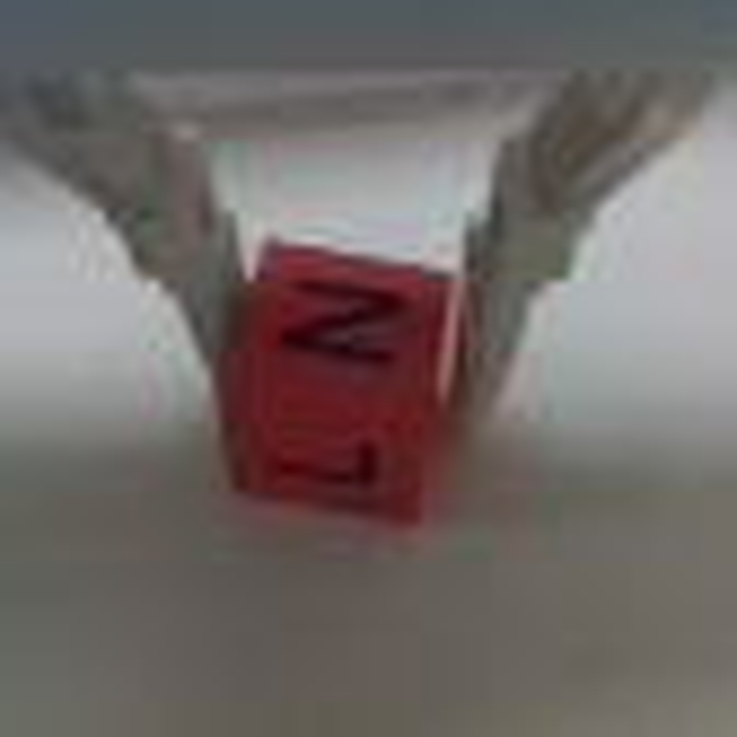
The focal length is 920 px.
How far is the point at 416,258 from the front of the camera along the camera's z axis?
213 millimetres

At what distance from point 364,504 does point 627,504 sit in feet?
0.167

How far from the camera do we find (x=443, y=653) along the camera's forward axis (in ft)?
0.525

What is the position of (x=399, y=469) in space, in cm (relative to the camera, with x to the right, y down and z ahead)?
(0.4, 1.8, 16.6)

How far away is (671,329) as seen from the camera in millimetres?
204

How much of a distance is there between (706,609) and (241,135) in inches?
6.11

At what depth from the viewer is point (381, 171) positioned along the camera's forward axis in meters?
0.231

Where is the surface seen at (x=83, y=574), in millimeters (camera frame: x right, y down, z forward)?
(-53, 37, 167)

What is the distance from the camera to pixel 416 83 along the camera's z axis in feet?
0.808

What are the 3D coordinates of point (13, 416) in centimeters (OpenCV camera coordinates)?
(-7.3, 0.9, 18.5)

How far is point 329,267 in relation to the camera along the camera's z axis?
167 millimetres

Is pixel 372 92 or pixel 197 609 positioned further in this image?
pixel 372 92

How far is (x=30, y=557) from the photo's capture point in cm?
16.8

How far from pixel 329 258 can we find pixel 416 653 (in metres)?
0.072

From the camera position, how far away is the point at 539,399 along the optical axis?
0.629ft

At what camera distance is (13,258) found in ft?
0.687

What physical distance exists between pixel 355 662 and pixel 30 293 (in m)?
0.108

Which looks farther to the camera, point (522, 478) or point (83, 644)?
point (522, 478)

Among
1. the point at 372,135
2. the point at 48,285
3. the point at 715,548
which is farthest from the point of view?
the point at 372,135

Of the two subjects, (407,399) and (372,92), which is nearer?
(407,399)

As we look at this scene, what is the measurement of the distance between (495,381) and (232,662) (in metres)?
0.070

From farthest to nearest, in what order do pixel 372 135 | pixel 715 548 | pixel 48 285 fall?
pixel 372 135 > pixel 48 285 > pixel 715 548

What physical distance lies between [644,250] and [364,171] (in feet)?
0.232
